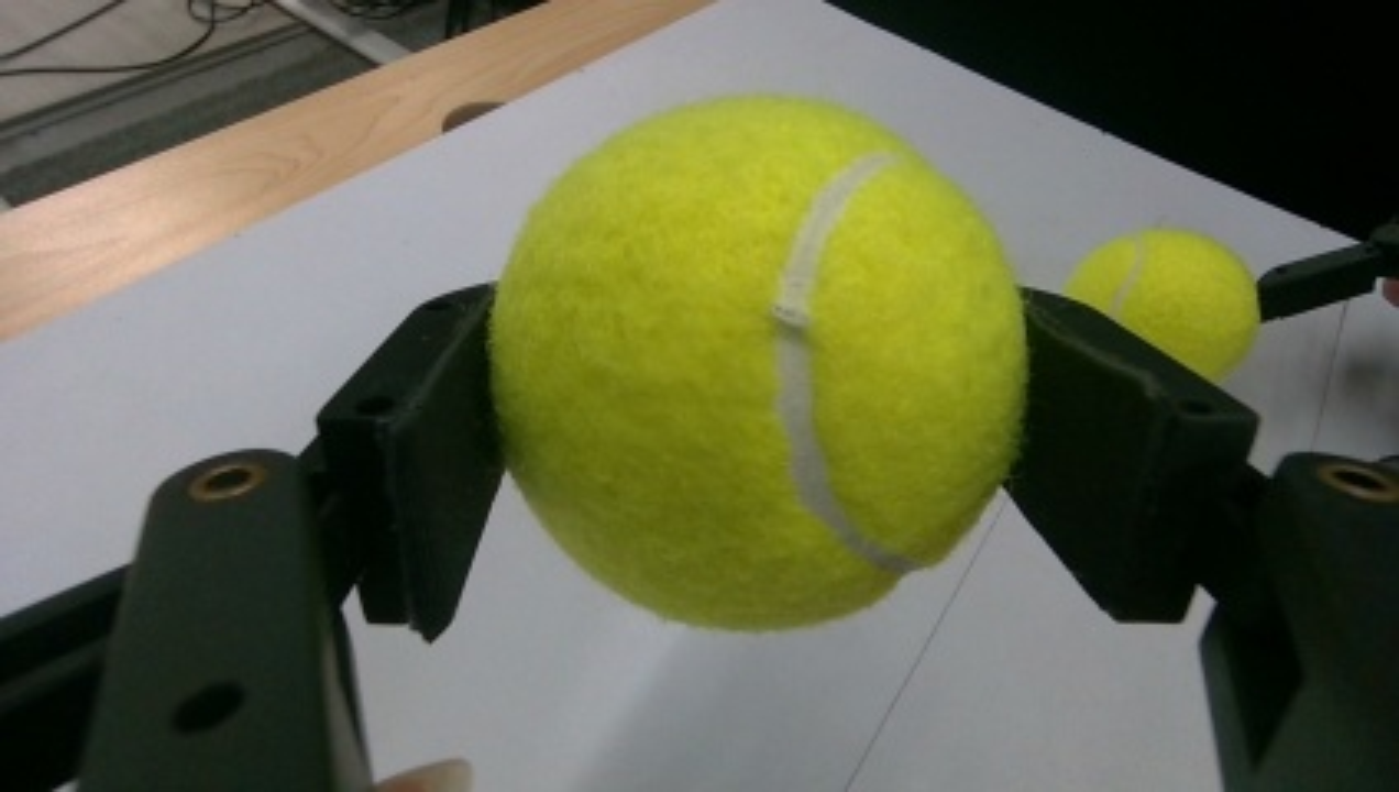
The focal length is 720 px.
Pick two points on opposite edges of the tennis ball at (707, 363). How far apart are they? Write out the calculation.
Physical size ≈ 6.6 cm
Edges: (493, 363), (1024, 363)
Size in the image = 1024 - 493 = 531 px
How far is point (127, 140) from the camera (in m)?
1.34
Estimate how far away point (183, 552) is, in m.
0.06
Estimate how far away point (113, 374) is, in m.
0.24
